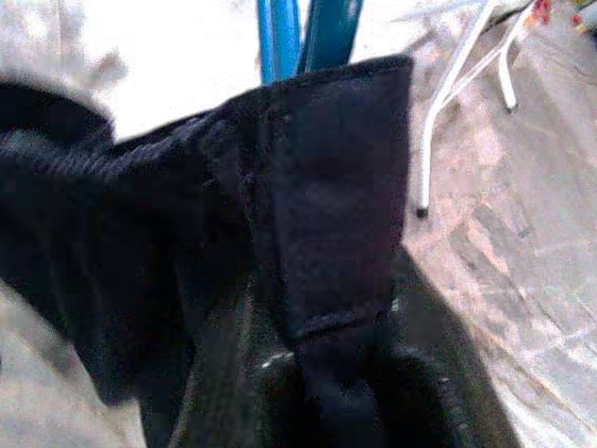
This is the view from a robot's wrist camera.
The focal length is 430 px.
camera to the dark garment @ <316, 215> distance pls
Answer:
0.058 m
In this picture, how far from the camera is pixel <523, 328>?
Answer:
1.141 m
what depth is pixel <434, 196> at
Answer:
1.075 m
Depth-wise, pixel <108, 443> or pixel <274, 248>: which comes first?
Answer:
Pixel <274, 248>
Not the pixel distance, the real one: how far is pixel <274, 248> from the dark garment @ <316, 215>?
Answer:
0.007 m
